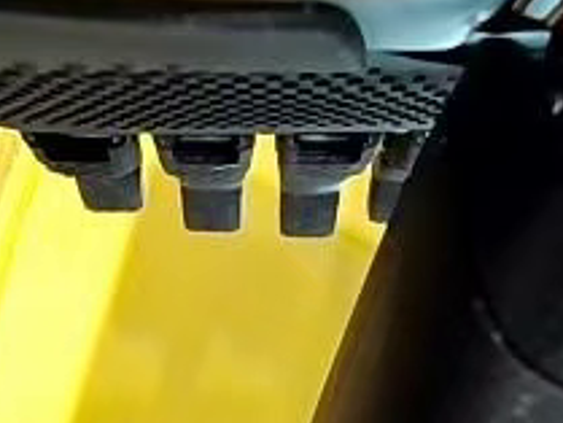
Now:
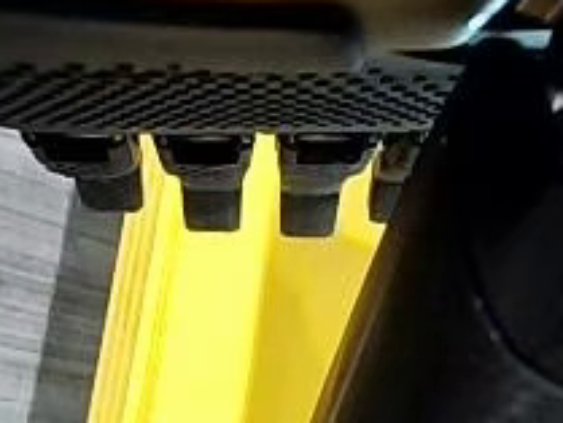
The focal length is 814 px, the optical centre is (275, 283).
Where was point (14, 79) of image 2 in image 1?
on the gripper
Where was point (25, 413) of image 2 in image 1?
out of view
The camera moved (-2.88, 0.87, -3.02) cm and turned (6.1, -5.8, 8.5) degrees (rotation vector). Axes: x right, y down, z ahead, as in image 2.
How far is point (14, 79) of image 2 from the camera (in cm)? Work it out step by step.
Same point in image 1: it moves with the camera, so can't triangulate
Estimated depth ≈ 8.4 cm
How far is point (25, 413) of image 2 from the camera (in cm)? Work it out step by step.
Same point in image 1: out of view, so can't triangulate
Estimated depth ≈ 67.9 cm
